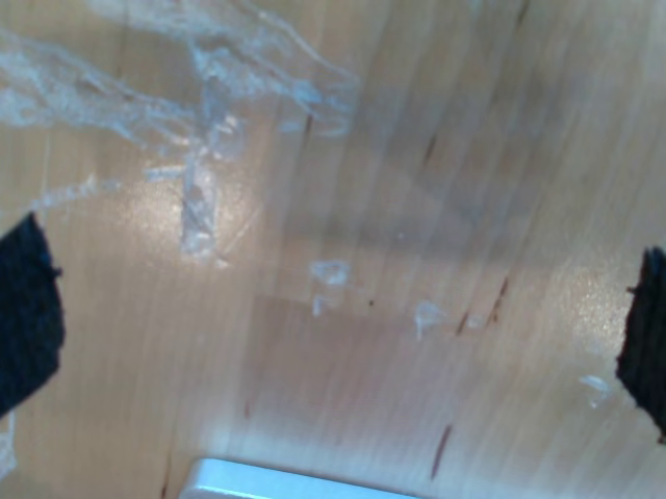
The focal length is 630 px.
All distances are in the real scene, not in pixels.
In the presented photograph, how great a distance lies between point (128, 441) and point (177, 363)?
0.03 m

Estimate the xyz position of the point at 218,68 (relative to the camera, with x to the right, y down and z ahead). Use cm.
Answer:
(-2.1, -3.0, 10.7)

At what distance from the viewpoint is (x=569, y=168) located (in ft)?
0.36

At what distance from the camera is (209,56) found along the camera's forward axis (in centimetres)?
10.7

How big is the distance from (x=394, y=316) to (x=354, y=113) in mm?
42

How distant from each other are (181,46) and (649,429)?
121 millimetres

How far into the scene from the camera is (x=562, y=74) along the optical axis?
0.338 ft

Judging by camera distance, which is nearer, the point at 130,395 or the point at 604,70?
the point at 604,70

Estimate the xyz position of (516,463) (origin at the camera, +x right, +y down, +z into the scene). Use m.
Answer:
(0.039, 0.048, 0.143)

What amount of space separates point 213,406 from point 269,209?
2.01 inches

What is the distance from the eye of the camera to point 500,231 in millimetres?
117

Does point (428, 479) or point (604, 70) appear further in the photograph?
point (428, 479)

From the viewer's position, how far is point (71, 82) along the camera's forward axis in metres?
0.11

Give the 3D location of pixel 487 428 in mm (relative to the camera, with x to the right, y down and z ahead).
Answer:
(32, 40, 139)

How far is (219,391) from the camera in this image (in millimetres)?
140

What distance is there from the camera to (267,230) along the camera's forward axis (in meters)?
0.12

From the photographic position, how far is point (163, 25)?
0.10 meters

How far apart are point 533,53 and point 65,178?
8.6cm

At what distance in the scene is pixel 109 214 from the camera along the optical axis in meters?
0.12

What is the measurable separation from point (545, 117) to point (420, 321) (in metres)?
0.05

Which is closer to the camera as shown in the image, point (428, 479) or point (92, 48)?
point (92, 48)
